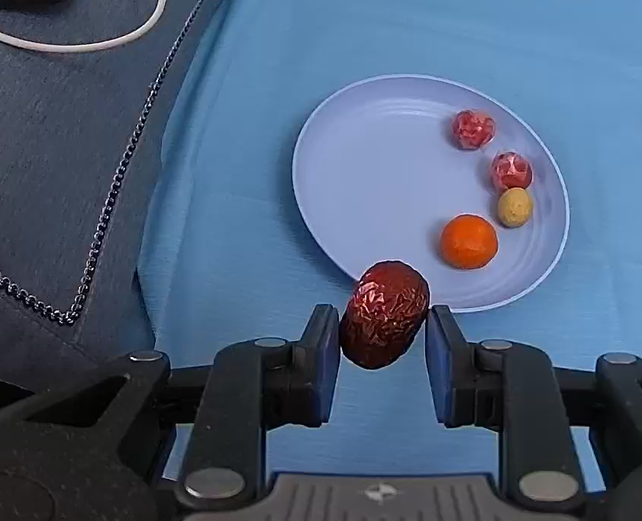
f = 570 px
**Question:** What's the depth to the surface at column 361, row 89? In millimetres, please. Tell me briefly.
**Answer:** The range from the camera to the surface at column 361, row 89 is 413 millimetres.

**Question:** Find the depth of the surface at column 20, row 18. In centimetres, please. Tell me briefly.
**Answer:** Looking through the camera, the surface at column 20, row 18 is about 24.4 centimetres away.

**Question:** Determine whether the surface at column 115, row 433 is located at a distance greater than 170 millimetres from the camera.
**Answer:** No.

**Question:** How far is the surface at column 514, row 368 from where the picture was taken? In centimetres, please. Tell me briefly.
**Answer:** The camera sees the surface at column 514, row 368 at a depth of 9.6 centimetres.

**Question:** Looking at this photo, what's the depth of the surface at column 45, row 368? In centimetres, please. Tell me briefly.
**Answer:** Along the camera's viewing axis, the surface at column 45, row 368 is 25.9 centimetres out.

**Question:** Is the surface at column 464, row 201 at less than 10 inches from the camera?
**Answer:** No.

